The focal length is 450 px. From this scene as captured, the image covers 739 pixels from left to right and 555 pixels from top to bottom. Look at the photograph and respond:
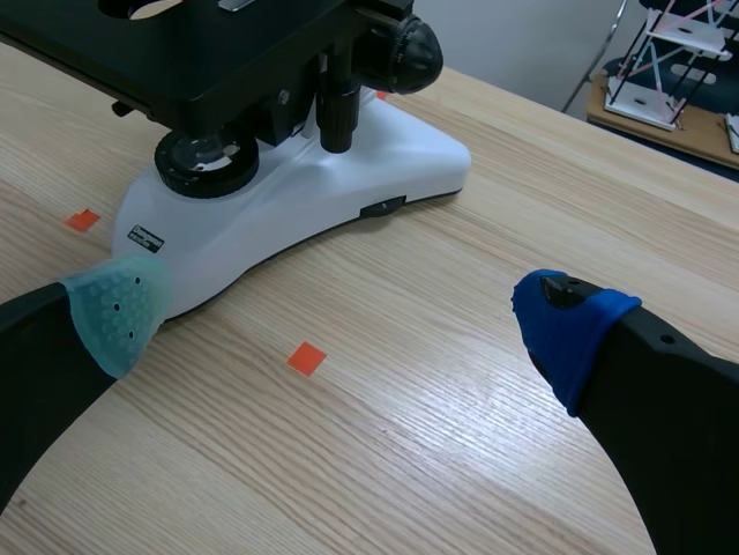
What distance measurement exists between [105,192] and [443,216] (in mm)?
285

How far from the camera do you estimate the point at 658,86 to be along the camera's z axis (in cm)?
102.3

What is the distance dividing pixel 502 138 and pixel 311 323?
0.291 m

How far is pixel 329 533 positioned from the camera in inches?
9.81

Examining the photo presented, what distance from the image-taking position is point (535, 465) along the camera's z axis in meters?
0.282

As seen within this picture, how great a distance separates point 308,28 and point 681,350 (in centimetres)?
19.8

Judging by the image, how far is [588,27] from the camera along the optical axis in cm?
118.9

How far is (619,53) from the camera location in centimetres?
120.4

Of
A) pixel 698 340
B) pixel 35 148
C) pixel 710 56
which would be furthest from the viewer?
pixel 710 56

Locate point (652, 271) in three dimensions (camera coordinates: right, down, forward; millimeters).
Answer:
(237, -3, 384)

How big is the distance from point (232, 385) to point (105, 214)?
0.184 meters

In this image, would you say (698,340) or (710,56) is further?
(710,56)

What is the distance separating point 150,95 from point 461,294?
0.822ft

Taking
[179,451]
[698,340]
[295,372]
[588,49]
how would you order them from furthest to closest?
[588,49], [698,340], [295,372], [179,451]

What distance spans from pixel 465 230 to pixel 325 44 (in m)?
0.211

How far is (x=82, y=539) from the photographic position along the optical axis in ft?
0.774

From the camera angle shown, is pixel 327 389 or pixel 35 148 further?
pixel 35 148

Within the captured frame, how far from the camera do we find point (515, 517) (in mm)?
263

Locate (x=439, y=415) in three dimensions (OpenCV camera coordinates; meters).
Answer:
(0.041, 0.091, 0.294)

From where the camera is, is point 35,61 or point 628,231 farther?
point 35,61

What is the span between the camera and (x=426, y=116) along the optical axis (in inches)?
18.86

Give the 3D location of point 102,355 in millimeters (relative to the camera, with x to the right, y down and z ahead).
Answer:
(-59, 17, 96)

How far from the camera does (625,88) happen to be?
1.056 m
